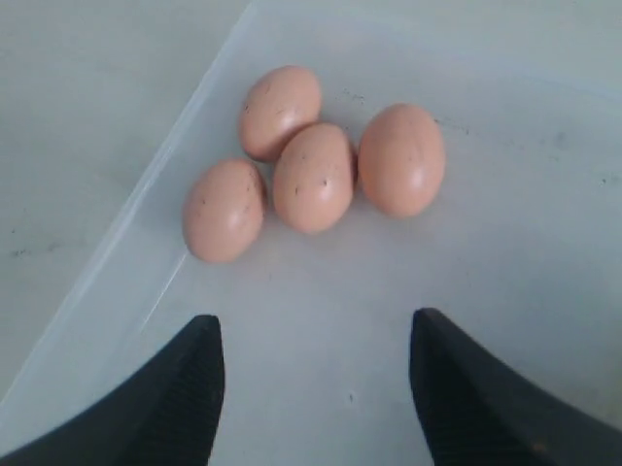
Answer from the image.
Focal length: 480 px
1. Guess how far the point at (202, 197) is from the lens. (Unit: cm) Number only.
23.6
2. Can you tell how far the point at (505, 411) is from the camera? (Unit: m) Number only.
0.073
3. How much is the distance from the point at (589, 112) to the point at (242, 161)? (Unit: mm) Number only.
179
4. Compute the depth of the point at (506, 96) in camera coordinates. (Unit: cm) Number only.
26.0
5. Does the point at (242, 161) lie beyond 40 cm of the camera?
Nope
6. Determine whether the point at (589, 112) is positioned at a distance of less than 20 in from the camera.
Yep
